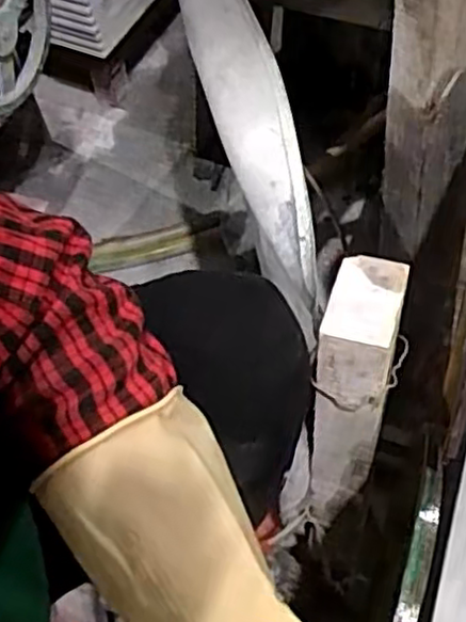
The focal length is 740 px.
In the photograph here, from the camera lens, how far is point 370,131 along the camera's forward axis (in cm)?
128.5

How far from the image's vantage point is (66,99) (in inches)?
59.62

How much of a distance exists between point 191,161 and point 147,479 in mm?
1178

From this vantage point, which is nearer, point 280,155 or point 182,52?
point 280,155

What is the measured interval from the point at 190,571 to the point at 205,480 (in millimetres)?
41

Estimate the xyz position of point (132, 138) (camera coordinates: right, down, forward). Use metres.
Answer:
(-0.206, -0.355, 1.508)

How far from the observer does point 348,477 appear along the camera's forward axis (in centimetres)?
62.9

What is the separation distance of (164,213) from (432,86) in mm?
766

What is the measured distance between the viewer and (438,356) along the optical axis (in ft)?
2.593

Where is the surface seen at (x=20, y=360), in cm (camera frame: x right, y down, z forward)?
(-9.9, 2.3, 35.0)

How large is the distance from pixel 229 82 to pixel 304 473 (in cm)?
39.1

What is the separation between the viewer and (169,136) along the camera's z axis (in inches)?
59.71

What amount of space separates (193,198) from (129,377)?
3.558 feet

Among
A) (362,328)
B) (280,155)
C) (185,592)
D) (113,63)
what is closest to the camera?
(185,592)

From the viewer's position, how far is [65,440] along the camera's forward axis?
36.2 centimetres

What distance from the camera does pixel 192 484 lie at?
0.361 meters

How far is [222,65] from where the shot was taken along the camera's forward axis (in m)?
0.756

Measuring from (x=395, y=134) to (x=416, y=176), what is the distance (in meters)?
0.054

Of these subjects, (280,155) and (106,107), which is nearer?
(280,155)

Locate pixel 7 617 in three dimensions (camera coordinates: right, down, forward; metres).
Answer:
(-0.121, 0.165, 0.413)

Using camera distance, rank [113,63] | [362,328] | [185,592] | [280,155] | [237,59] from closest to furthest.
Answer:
1. [185,592]
2. [362,328]
3. [280,155]
4. [237,59]
5. [113,63]

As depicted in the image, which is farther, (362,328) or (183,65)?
(183,65)

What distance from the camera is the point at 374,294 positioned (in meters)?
0.518
